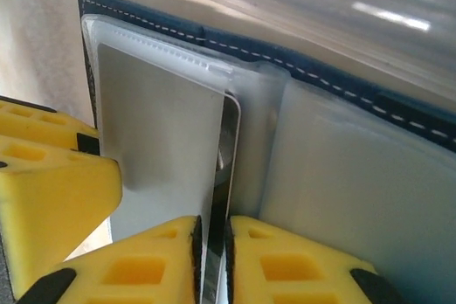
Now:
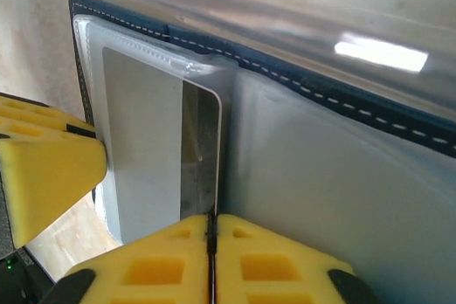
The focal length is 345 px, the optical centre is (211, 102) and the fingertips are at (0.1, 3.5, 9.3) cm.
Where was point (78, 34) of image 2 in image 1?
[87, 35]
